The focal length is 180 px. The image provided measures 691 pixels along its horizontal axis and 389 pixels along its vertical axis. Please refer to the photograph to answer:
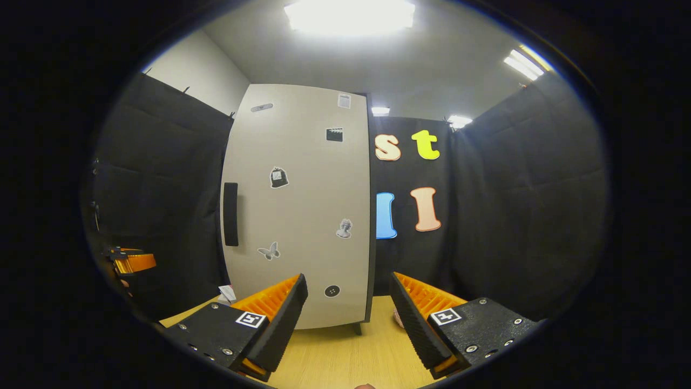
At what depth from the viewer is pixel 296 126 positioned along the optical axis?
35.3 centimetres

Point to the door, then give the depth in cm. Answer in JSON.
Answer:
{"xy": [302, 216], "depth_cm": 35.1}

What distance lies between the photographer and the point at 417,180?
1.041 m

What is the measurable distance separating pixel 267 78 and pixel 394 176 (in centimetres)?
248.9

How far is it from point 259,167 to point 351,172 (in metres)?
0.206

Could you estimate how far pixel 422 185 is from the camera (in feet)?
3.377

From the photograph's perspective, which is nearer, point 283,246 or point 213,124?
point 283,246

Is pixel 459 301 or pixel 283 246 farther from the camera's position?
pixel 283 246

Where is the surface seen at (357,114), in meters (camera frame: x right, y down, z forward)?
(0.028, -0.258, 0.422)

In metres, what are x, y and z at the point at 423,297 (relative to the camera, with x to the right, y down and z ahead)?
(0.054, 0.079, 0.095)

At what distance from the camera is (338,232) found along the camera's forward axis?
0.381m

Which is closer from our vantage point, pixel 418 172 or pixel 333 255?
pixel 333 255

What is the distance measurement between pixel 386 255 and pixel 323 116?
86.8 centimetres

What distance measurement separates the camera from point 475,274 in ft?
2.223

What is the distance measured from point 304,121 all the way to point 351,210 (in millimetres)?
262

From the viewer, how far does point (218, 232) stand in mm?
903

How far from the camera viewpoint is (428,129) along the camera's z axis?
114.1 centimetres

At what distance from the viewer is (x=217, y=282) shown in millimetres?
803
